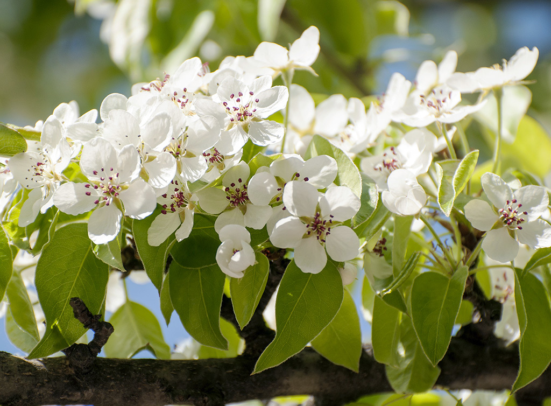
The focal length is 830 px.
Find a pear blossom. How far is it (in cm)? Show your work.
Location: (107, 189)
Opposite edges: (91, 240), (124, 146)
Span in pixels = √((124 − 91)² + (240 − 146)²) = 100 px
Physical span ≈ 3.1 cm
Distance = focal length × physical span / span in pixels = 830 × 3.1 / 100 = 25.7 cm
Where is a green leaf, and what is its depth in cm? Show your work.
Location: (67, 284)
Opposite edges: (53, 353), (79, 223)
Span in pixels = √((79 − 53)² + (353 − 223)²) = 133 px
Physical span ≈ 4.5 cm
Distance = focal length × physical span / span in pixels = 830 × 4.5 / 133 = 28.1 cm
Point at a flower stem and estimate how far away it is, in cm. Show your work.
Location: (498, 135)
Opposite edges: (496, 174), (499, 88)
Span in pixels = √((499 − 496)² + (174 − 88)²) = 86 px
Physical span ≈ 3.4 cm
Distance = focal length × physical span / span in pixels = 830 × 3.4 / 86 = 32.8 cm
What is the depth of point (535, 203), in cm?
27.6
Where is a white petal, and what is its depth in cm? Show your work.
Location: (75, 198)
Opposite edges: (53, 198), (97, 198)
Span in pixels = 97 − 53 = 44 px
Physical span ≈ 1.4 cm
Distance = focal length × physical span / span in pixels = 830 × 1.4 / 44 = 26.4 cm
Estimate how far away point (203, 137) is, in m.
0.264
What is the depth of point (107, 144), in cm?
25.6
